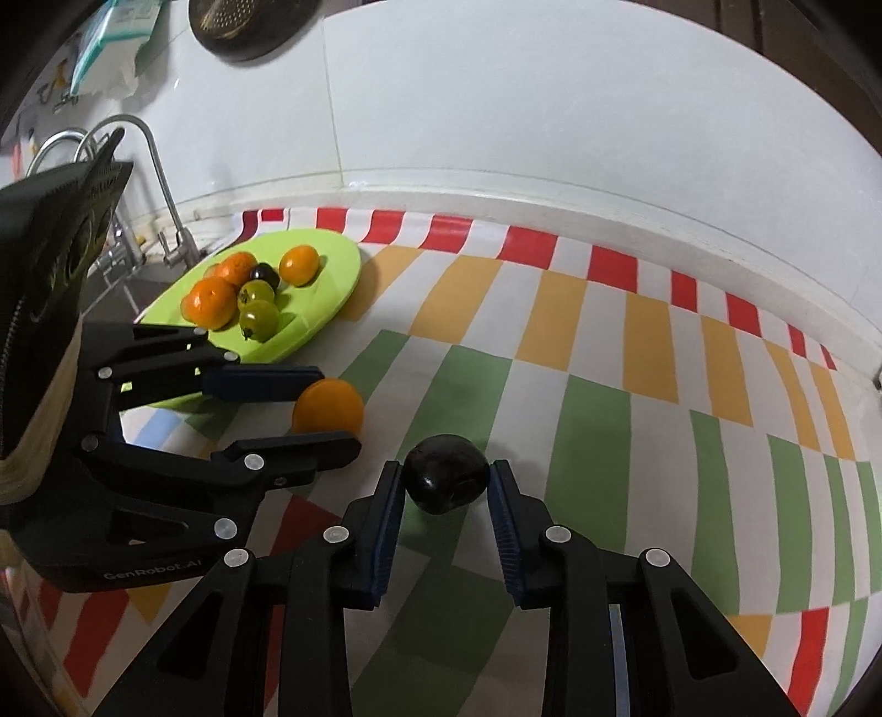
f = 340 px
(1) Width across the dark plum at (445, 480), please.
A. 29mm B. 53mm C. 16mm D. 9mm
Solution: A
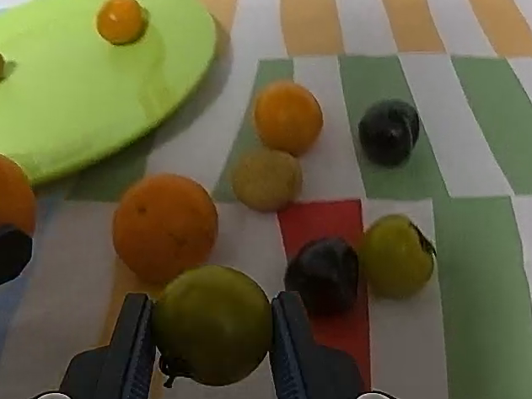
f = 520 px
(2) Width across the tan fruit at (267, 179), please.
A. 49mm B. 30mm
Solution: B
